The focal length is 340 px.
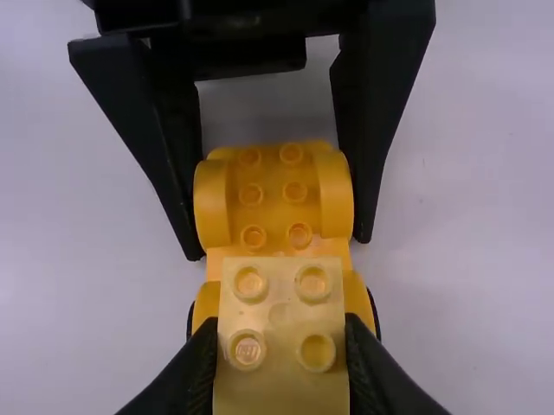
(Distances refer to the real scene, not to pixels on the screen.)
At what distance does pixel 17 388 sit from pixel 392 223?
16.0 centimetres

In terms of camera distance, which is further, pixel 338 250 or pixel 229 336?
pixel 338 250

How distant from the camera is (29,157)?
160 millimetres

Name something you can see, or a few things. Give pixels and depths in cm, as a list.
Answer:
- pale yellow block (281, 332): 8.3 cm

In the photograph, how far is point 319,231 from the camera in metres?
0.123

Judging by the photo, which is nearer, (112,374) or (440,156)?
(112,374)

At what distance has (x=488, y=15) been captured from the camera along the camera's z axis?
7.12 inches

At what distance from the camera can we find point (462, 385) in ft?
0.402

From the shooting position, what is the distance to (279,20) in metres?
0.098

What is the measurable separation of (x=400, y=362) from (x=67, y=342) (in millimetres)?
129

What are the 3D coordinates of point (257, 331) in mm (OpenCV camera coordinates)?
(-5, 29, 82)

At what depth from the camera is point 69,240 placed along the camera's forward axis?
146mm

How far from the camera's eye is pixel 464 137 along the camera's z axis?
157 mm

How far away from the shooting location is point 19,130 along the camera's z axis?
0.166m

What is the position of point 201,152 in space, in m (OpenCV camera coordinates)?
(-0.033, -0.025, 0.147)

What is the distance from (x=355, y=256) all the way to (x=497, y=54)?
13.1cm

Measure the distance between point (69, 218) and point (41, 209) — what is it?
0.014m

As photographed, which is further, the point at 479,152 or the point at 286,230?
the point at 479,152
